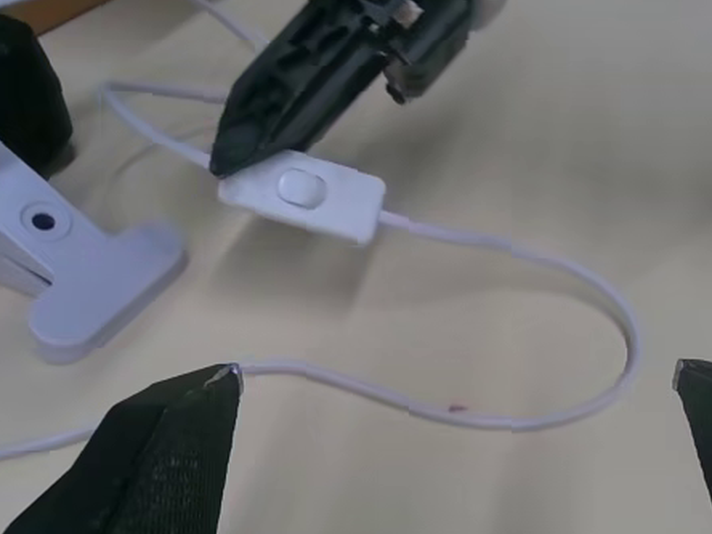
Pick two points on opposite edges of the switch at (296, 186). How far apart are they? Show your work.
True span ≈ 1.6 cm
Endpoints: (279, 181), (324, 196)
Span in pixels = √((324 − 279)² + (196 − 181)²) = 47 px
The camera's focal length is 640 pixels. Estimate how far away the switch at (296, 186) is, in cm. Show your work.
Depth = focal length × true span / span in pixels = 640 × 1.6 / 47 = 21.8 cm
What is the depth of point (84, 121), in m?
0.344
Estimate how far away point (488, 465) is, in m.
0.210
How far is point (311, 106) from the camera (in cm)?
21.1
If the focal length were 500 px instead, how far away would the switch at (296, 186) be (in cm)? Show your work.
Depth = focal length × true span / span in pixels = 500 × 1.6 / 47 = 17.0 cm
